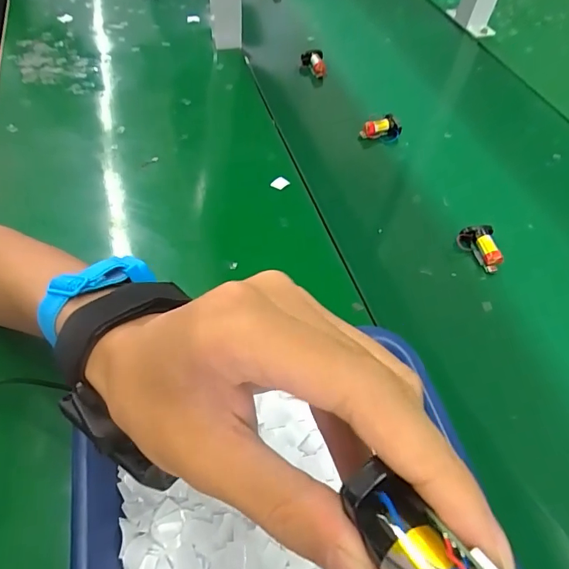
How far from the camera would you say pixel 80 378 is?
0.589 ft

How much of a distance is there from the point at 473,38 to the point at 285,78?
32.9 centimetres

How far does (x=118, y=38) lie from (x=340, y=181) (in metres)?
0.534

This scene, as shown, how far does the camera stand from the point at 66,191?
0.472m

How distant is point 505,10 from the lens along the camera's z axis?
2.652ft

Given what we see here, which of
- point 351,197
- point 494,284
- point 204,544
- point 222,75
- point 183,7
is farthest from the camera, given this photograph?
point 351,197

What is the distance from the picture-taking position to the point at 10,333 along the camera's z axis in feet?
0.975

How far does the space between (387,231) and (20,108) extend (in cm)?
77.5

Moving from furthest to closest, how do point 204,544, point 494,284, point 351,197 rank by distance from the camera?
point 351,197, point 494,284, point 204,544

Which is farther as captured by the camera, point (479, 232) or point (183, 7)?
point (183, 7)

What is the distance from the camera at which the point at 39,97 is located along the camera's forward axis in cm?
55.4

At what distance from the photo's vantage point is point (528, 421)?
16.48 inches

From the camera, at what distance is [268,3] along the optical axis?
848mm

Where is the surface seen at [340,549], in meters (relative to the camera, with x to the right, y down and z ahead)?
(0.013, 0.062, 0.107)

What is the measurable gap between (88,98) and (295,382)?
22.71 inches

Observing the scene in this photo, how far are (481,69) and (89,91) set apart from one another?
2.145 feet

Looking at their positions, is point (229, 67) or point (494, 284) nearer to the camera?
point (494, 284)

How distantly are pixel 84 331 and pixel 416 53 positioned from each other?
2.897ft

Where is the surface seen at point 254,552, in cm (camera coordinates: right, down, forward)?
(-1.9, 16.2, 26.9)

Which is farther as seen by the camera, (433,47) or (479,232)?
(433,47)

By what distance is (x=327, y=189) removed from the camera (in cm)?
102.5

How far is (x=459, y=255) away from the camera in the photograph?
477mm

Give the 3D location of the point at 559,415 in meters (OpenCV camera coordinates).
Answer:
(0.244, 0.116, 0.413)
